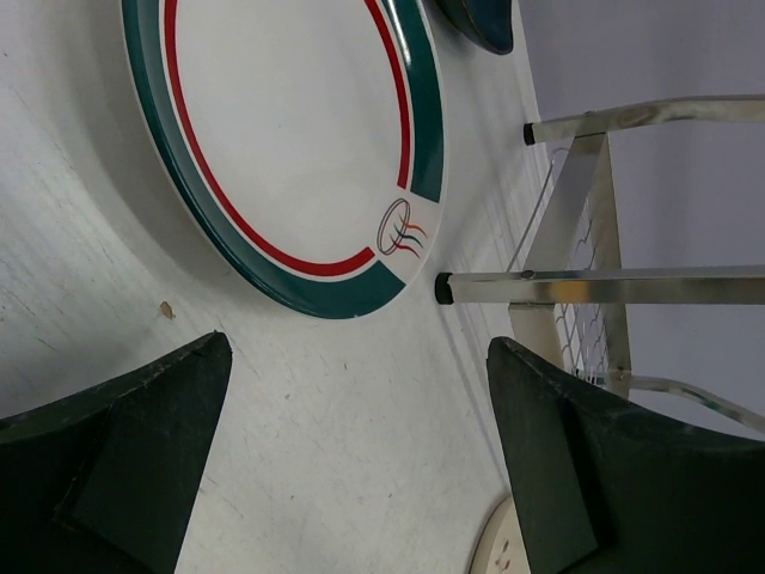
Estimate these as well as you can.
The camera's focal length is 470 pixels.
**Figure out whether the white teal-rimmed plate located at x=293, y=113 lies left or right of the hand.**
From what I can see, left.

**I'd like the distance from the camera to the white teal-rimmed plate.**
Depth: 21.0 centimeters.

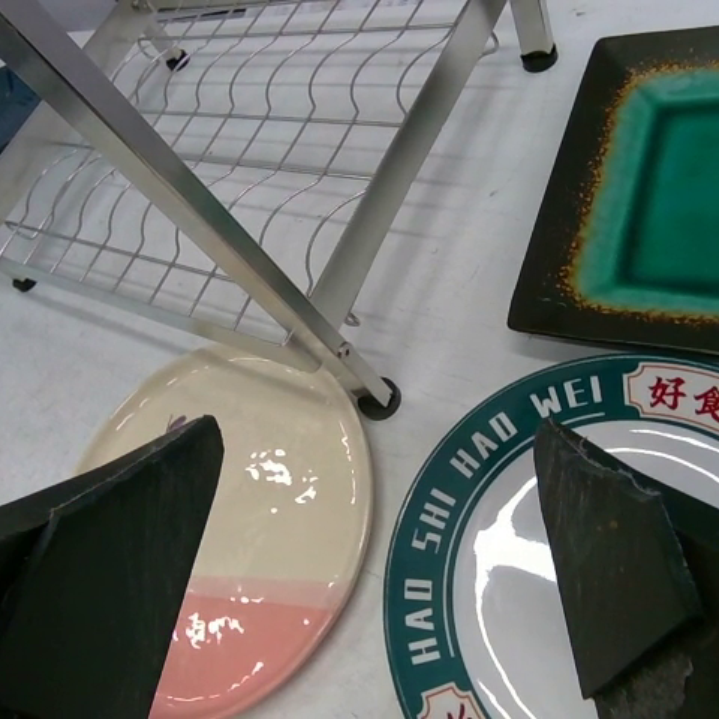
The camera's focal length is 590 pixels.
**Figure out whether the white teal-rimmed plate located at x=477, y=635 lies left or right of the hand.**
From what I can see, right.

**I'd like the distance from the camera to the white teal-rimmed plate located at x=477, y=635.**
Depth: 24.6 centimeters.

